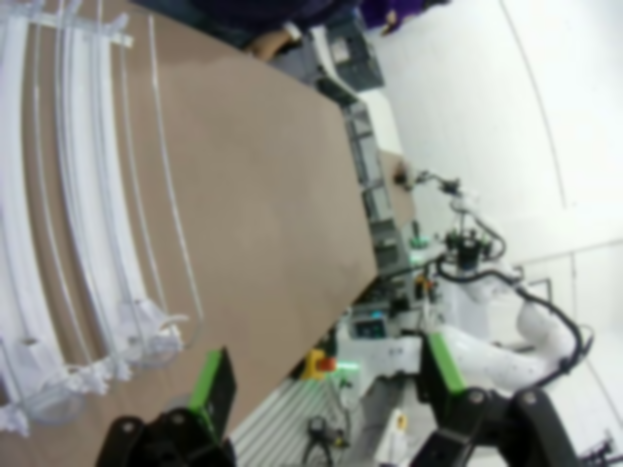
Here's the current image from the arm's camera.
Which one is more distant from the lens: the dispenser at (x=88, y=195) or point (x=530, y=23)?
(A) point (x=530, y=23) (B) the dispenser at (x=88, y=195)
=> A
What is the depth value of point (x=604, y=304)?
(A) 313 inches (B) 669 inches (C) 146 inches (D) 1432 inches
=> C
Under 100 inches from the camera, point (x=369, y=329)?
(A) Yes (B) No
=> B
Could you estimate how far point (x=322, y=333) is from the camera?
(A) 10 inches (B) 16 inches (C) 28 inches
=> C
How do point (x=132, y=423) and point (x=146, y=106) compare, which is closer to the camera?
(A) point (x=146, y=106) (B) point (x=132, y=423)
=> B
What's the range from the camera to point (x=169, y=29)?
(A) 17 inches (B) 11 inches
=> A
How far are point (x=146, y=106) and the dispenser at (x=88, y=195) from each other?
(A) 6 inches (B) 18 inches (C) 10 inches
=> A
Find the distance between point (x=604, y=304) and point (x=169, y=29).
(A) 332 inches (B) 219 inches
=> B
